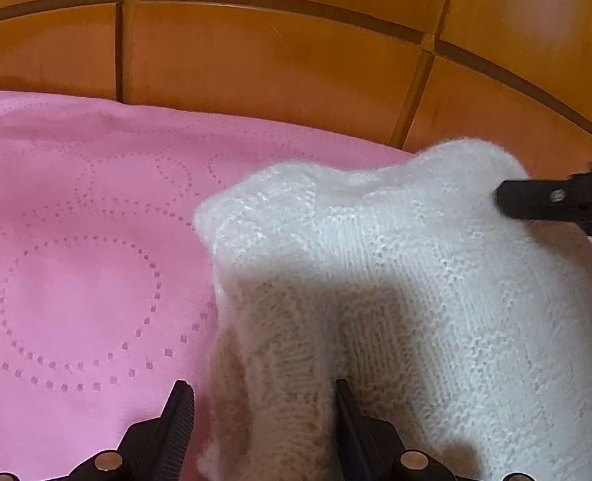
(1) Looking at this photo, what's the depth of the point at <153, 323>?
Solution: around 189 millimetres
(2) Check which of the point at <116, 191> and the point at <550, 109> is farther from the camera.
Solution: the point at <550, 109>
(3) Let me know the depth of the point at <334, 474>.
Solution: around 96 millimetres
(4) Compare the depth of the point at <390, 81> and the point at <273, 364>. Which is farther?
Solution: the point at <390, 81>
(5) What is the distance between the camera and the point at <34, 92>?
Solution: around 443 millimetres
